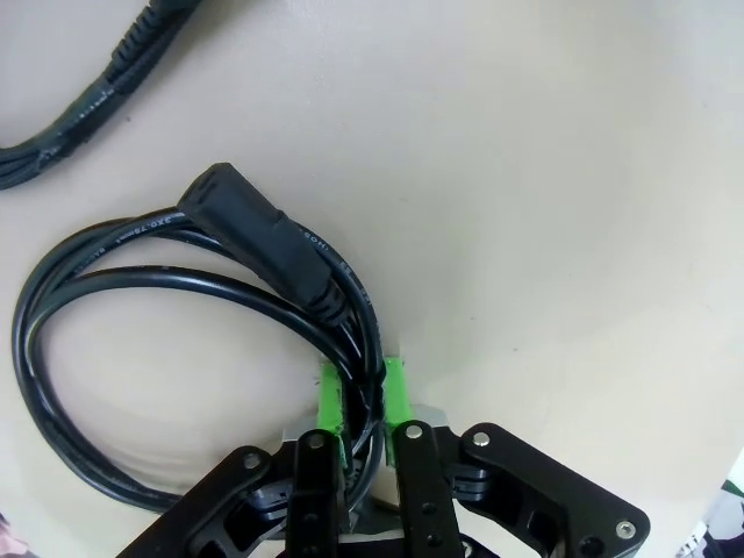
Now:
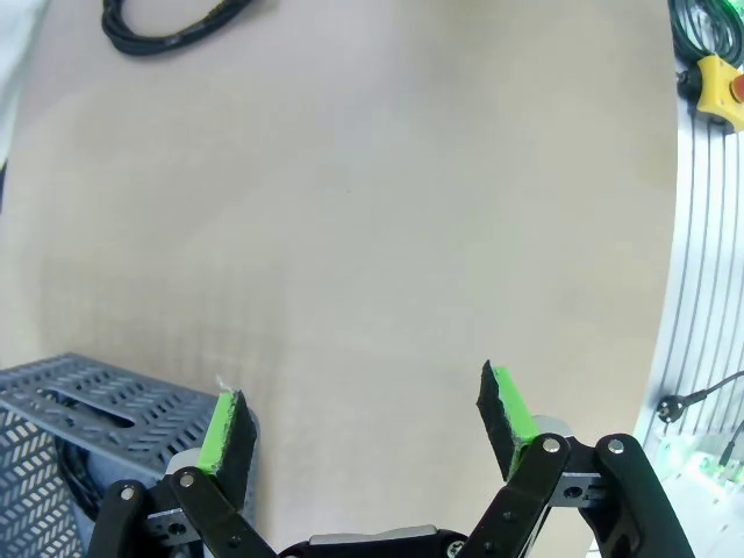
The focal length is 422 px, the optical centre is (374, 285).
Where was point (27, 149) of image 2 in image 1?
out of view
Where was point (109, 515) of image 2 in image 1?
on the gripper
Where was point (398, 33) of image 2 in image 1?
[563, 33]
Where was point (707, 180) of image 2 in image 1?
out of view
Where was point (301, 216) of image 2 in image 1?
[446, 406]
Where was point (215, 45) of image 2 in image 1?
[155, 117]
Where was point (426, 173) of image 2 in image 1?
[621, 294]
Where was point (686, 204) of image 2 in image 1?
out of view
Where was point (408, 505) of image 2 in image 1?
out of view
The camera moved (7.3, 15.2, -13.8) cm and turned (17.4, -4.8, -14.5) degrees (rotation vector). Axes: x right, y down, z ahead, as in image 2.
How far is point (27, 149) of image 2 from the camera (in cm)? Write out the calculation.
Match in image 1: out of view, so can't triangulate
Depth ≈ 28.1 cm
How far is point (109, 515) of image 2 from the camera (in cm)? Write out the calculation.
Match in image 1: it moves with the camera, so can't triangulate
Depth ≈ 7.5 cm
